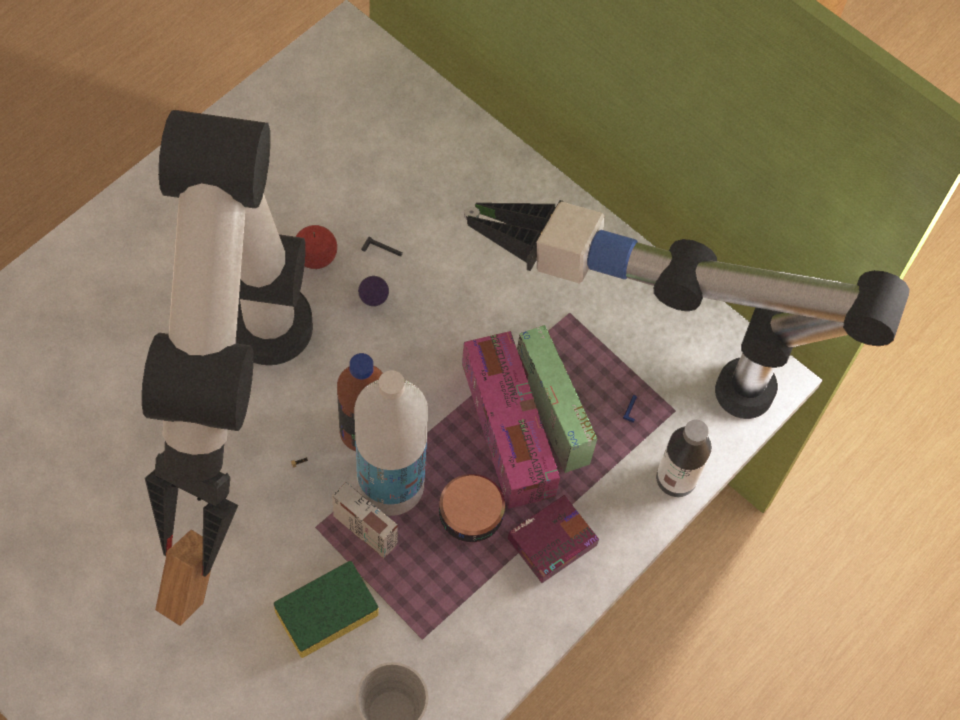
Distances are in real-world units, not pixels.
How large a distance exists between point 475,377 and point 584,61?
47.6cm

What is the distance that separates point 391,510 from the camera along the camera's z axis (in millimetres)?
2097

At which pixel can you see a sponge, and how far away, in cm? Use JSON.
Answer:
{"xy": [326, 609], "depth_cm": 201.8}

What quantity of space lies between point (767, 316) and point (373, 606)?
0.616 m

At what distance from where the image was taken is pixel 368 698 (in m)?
1.978

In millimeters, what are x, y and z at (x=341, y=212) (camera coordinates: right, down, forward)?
(-199, -212, 2319)

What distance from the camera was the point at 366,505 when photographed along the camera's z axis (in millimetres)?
2040

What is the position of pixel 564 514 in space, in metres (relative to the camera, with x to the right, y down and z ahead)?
(0.110, 0.201, 2.098)

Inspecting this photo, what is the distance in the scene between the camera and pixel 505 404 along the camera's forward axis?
6.952ft

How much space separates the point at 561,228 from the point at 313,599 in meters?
0.562

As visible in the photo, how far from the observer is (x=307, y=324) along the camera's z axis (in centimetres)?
219.5

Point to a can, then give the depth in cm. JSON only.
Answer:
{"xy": [471, 508], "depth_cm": 208.6}

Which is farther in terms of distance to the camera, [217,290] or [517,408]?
[517,408]

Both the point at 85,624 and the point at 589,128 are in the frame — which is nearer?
the point at 85,624

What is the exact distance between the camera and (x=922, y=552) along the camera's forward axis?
2.781 meters

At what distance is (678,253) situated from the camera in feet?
6.599

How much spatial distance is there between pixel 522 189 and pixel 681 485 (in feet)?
1.701

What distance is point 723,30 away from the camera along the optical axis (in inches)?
77.76

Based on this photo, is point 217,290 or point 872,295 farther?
point 872,295
